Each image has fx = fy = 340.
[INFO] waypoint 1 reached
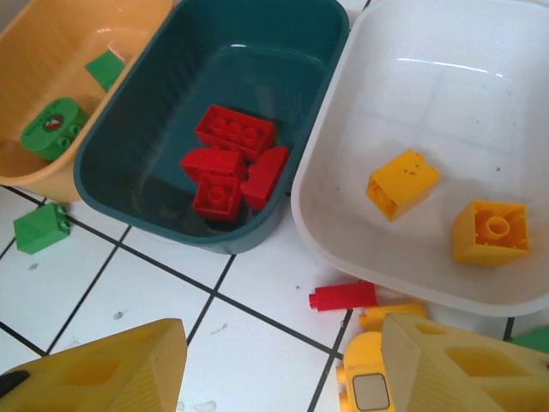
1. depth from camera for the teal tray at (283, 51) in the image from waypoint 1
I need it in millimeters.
347
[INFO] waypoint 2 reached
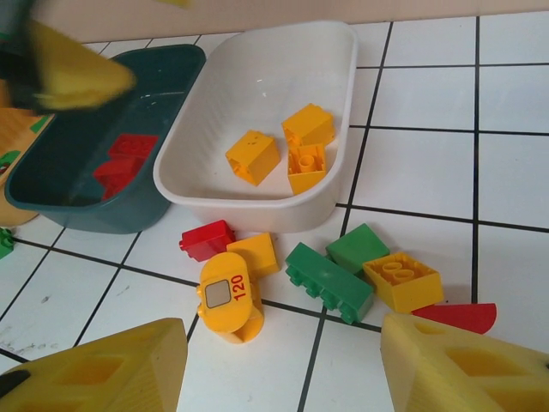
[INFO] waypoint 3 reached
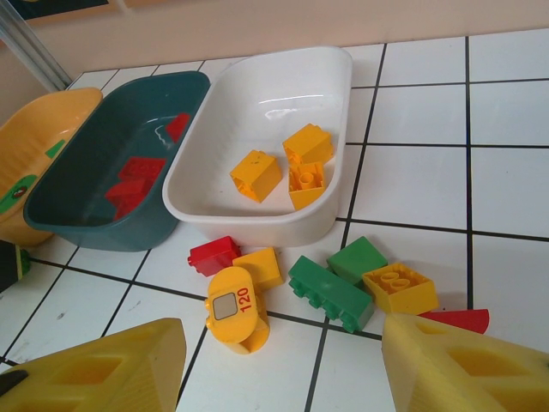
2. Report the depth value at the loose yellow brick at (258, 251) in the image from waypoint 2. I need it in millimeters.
278
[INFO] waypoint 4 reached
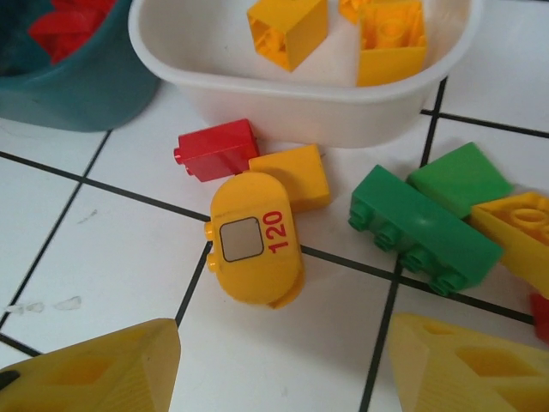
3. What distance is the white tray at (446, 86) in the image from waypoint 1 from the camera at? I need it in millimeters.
307
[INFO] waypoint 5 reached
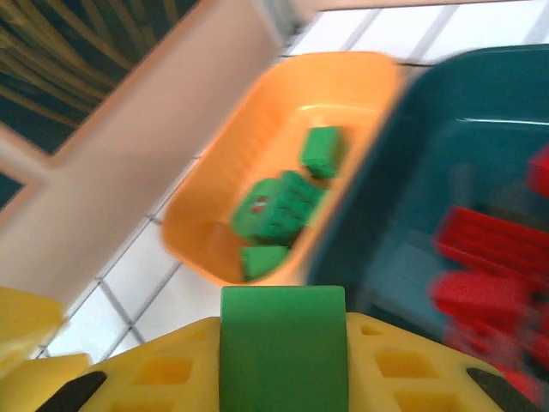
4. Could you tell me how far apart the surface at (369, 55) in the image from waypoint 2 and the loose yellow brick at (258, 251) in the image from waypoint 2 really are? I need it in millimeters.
293
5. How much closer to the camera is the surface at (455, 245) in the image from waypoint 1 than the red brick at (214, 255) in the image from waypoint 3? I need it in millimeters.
56
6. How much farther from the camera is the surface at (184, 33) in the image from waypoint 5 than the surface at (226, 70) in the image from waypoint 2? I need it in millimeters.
79
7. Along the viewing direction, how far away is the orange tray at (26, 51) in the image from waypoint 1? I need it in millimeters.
351
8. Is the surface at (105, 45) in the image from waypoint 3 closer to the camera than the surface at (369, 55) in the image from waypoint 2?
no
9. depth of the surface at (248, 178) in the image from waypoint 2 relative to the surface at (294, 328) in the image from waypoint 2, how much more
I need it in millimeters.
83
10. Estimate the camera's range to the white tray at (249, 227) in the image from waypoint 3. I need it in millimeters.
274
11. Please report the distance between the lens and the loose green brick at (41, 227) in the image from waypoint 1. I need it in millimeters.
294
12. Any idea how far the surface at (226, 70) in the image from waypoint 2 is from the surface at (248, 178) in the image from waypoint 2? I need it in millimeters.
147
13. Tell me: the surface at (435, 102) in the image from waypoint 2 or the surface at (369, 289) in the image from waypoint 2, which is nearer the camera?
surface at (369, 289) in the image from waypoint 2
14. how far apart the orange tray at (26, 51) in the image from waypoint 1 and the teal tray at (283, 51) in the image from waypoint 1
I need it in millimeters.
269
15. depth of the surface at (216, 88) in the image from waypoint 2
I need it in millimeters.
380
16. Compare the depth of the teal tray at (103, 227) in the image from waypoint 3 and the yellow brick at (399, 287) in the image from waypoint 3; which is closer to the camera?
yellow brick
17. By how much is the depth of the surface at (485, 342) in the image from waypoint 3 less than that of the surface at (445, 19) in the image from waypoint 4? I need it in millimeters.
107
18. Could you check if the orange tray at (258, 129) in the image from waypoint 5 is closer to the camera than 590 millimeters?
yes
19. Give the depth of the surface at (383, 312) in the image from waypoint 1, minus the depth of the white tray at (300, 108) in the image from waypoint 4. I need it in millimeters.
74
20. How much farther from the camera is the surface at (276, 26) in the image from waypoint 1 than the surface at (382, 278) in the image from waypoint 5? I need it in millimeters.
72
